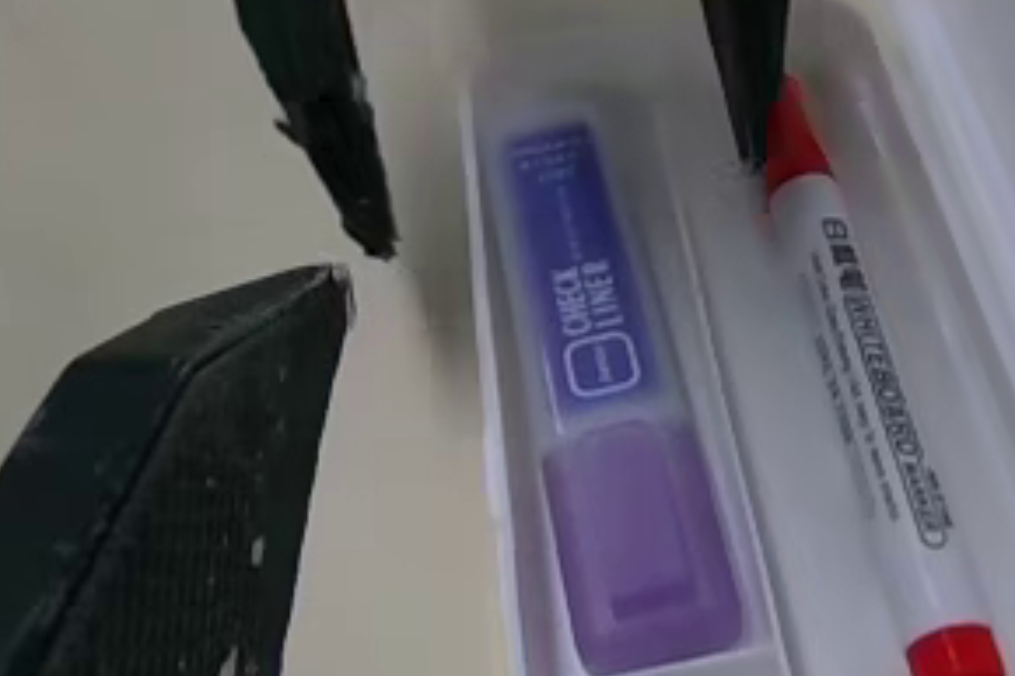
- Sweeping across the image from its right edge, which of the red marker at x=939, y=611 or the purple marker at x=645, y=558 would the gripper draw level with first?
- The red marker
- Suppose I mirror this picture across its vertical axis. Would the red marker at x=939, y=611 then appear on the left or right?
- Left
